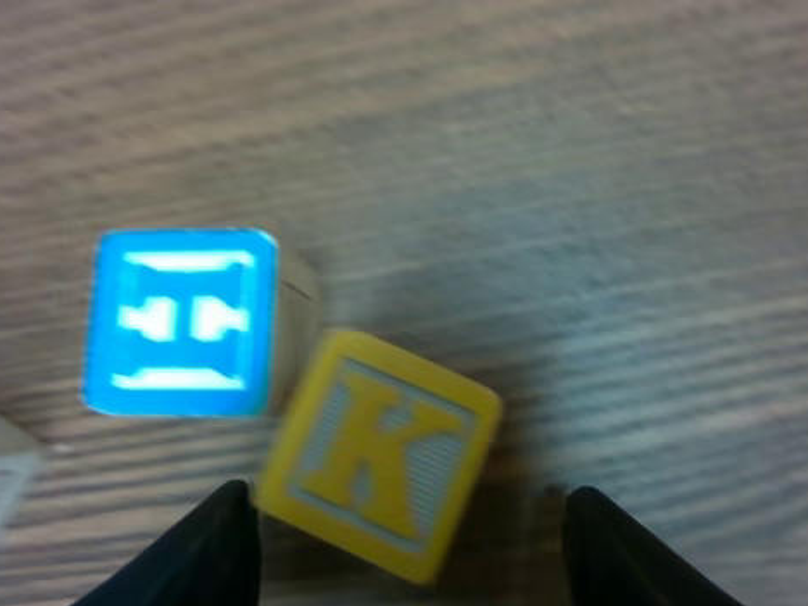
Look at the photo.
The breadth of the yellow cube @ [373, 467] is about 3.0 centimeters.
